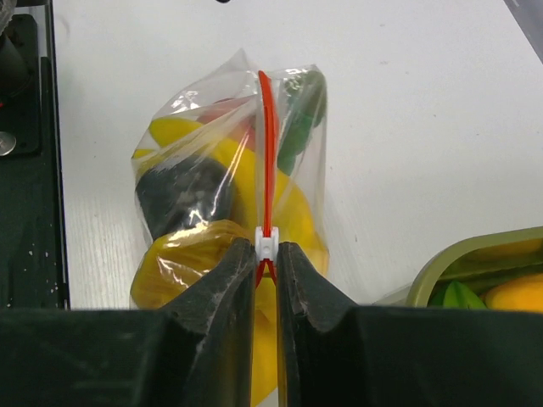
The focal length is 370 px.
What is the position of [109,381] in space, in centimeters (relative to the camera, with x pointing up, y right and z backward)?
(-1.4, -1.3, -2.9)

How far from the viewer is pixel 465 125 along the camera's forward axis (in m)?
0.500

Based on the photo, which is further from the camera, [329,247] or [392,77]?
[392,77]

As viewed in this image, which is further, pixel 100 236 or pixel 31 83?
pixel 31 83

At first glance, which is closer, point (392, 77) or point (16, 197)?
point (16, 197)

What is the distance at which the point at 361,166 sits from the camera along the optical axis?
45.3 centimetres

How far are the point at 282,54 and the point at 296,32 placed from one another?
48 mm

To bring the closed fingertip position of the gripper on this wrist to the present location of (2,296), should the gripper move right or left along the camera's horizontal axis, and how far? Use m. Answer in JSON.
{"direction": "left", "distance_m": 0.253}

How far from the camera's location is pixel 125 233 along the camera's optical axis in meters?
0.384

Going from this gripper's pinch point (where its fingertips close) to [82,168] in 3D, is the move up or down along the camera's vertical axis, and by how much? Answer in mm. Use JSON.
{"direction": "up", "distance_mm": 56}

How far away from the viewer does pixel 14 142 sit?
1.292 feet

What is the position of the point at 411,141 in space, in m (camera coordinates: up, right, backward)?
(0.082, 0.184, -0.478)

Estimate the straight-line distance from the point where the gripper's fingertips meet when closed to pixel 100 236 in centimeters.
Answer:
29.0

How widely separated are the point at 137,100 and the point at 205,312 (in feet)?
1.391

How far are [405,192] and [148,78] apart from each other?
351 millimetres

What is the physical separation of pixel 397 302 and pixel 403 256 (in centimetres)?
5.5

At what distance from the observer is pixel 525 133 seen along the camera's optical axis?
510mm

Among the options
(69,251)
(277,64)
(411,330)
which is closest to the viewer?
(411,330)

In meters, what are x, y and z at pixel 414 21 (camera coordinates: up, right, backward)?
(0.283, 0.222, -0.562)

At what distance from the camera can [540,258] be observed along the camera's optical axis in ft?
1.086

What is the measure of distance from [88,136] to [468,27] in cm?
58.4

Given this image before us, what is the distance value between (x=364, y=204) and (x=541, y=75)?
1.280 ft

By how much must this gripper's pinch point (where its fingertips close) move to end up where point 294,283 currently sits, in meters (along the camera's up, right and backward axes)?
(-0.003, 0.008, 0.054)

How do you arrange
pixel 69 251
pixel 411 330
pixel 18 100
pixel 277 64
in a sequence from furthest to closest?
pixel 277 64
pixel 18 100
pixel 69 251
pixel 411 330

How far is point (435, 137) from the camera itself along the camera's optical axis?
1.594 feet

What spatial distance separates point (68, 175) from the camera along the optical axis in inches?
15.63

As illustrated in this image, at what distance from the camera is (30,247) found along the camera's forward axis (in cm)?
36.4
